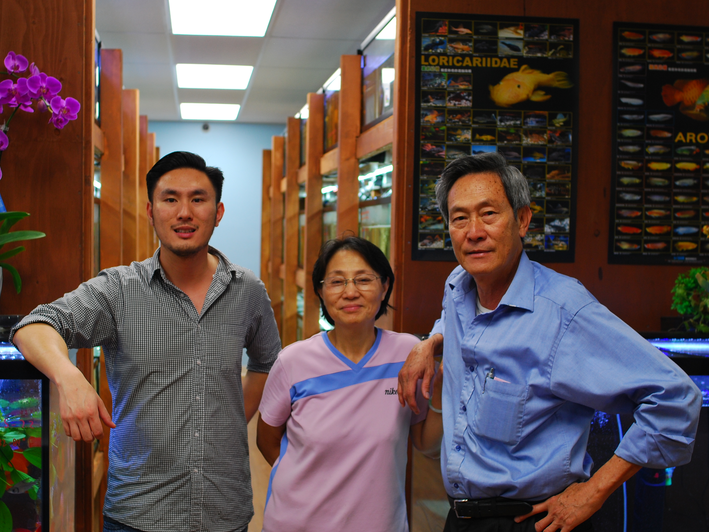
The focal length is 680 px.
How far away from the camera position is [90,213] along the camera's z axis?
259 centimetres

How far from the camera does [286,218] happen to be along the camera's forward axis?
24.6ft

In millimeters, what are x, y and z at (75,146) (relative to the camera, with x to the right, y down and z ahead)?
(-1046, -446, 2536)

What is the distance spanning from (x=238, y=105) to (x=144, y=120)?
2091mm

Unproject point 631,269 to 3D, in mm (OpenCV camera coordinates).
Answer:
(1233, 18, 3075)

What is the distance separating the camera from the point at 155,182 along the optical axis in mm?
1783

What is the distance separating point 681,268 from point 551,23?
4.04 ft

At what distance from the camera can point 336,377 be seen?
5.56 ft

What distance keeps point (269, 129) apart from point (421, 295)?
329 inches

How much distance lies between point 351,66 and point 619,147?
5.52 ft

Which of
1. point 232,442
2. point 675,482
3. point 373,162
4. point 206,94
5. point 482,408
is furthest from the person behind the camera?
point 206,94

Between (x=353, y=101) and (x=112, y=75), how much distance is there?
57.6 inches

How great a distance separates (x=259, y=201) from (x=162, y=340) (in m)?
9.32

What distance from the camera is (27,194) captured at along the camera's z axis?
252 centimetres

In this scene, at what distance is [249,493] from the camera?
1.80m

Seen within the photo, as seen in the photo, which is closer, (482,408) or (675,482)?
(482,408)

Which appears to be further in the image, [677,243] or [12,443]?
[677,243]

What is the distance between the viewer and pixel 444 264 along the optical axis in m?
2.95

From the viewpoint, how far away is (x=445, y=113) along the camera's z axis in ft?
9.64

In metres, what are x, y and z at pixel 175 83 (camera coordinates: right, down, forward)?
(-2.04, -2.08, 7.76)

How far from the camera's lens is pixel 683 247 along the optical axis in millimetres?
3097

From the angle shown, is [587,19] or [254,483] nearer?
[587,19]

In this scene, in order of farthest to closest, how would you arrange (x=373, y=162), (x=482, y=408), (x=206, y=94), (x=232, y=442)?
(x=206, y=94)
(x=373, y=162)
(x=232, y=442)
(x=482, y=408)
